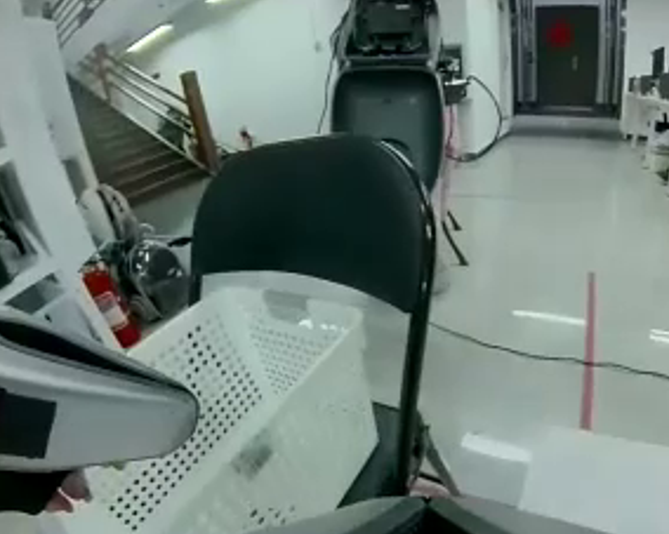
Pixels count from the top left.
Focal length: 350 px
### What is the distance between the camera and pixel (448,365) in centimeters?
110.3 centimeters

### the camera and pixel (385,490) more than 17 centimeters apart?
yes

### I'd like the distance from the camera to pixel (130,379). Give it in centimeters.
13.1 centimeters

